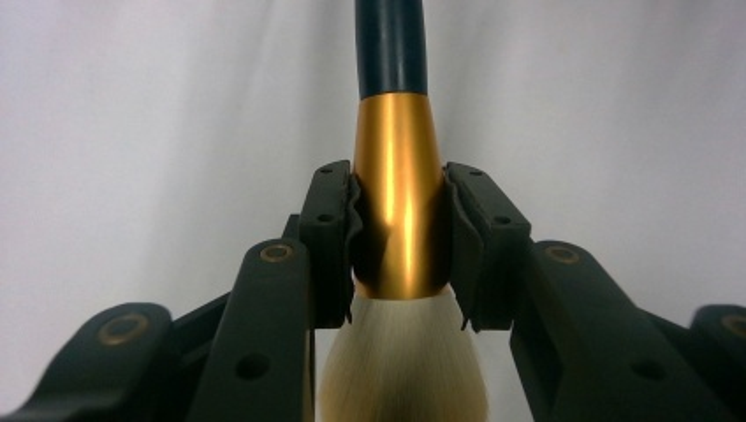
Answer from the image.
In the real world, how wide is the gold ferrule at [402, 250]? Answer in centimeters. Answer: 1.9 cm
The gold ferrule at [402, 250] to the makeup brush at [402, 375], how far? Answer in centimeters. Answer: 2.6 cm
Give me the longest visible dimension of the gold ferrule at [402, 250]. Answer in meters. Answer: 0.045 m
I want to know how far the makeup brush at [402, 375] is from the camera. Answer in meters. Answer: 0.078 m
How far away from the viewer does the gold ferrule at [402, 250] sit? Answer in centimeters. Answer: 8.2 cm
